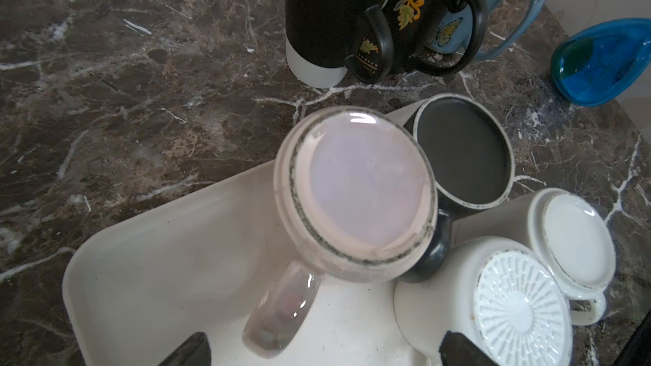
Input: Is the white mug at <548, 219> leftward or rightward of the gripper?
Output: Right.
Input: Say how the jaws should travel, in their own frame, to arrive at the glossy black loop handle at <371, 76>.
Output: 4.2 centimetres to the right, 8.8 centimetres up, 18.6 centimetres forward.
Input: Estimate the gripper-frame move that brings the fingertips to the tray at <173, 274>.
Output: 11.4 centimetres to the left, 3.7 centimetres down, 8.5 centimetres forward.
